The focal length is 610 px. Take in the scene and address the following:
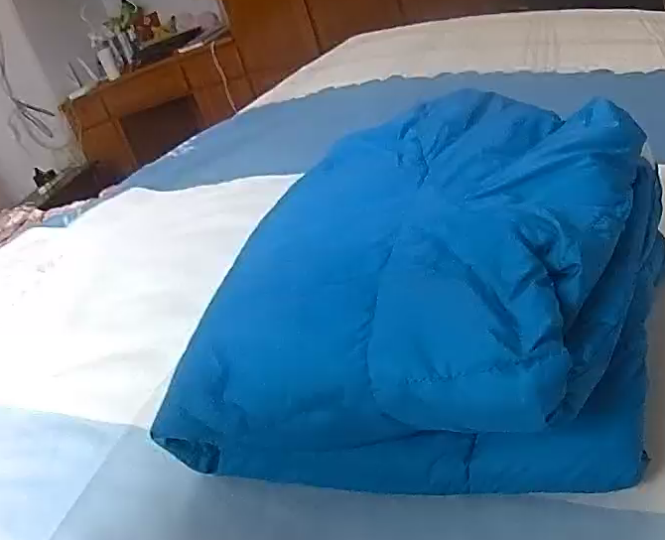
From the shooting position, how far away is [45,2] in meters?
2.880

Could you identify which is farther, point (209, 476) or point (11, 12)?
point (11, 12)

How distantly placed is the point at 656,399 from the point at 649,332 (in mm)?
54

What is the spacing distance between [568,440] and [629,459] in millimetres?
29

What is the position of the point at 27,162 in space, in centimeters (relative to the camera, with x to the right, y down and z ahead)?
(-156.0, -62.7, 283.1)

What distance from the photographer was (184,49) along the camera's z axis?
8.766 ft

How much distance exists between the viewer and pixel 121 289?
1.838 ft

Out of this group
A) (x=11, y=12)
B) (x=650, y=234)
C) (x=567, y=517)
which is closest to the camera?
(x=567, y=517)

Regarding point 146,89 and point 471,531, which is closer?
point 471,531

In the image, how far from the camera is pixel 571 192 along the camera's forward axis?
270 millimetres

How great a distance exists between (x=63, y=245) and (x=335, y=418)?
615mm

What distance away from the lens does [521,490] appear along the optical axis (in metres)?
0.242

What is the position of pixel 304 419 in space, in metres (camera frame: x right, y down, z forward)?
(-0.013, 0.064, 0.259)

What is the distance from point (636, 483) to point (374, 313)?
5.42 inches

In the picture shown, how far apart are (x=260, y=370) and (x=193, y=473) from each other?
9.9cm

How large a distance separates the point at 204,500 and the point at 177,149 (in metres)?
0.679

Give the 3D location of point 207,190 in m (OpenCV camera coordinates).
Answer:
(-0.144, -0.096, 0.697)

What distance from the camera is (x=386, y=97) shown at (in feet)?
2.649

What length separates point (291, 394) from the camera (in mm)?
257

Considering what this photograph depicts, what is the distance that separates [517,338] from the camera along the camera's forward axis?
218 millimetres

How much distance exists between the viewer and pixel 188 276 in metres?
0.530

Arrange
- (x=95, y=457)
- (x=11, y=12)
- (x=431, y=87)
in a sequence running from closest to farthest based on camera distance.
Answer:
(x=95, y=457) → (x=431, y=87) → (x=11, y=12)
